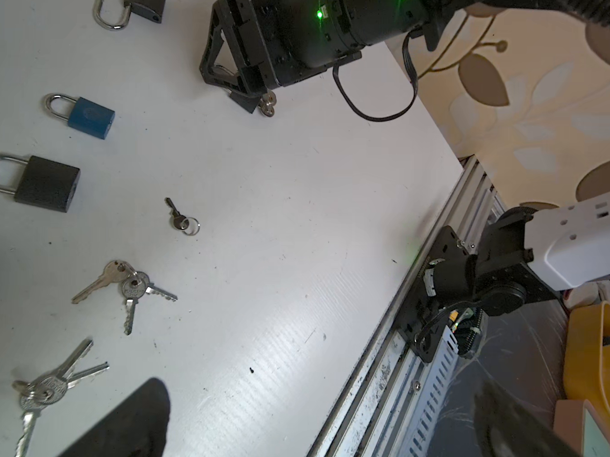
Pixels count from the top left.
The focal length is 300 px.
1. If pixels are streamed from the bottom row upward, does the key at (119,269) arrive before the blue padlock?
yes
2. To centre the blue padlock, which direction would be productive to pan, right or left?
left
